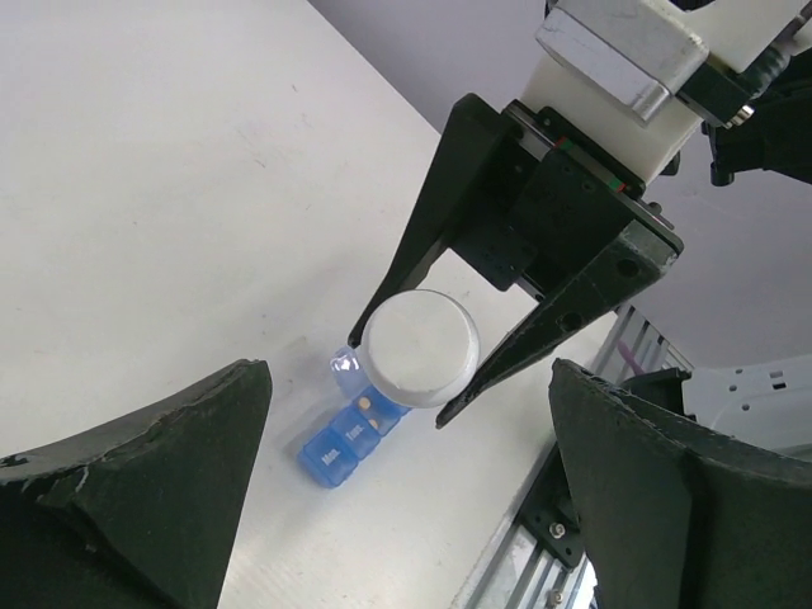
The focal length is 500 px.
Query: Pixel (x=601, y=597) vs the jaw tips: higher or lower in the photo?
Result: lower
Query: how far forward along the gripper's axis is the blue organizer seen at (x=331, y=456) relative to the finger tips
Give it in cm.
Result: 7.0 centimetres
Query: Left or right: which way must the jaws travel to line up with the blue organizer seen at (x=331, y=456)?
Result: left
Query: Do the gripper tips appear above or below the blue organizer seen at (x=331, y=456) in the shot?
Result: above
